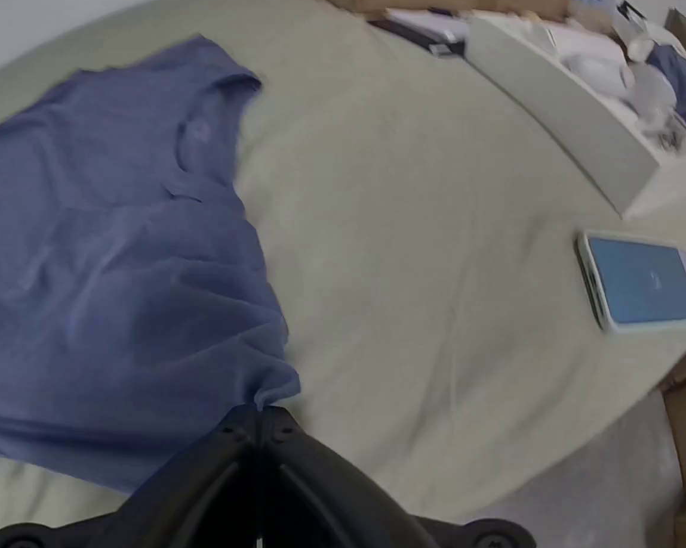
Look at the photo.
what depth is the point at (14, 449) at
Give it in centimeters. 11.2 cm
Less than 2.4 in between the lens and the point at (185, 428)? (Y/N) N
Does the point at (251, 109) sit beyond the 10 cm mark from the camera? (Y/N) Y
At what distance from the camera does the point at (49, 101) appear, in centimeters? 28.5 cm
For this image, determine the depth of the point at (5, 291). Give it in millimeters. 158 mm
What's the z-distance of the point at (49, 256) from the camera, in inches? 6.9 in
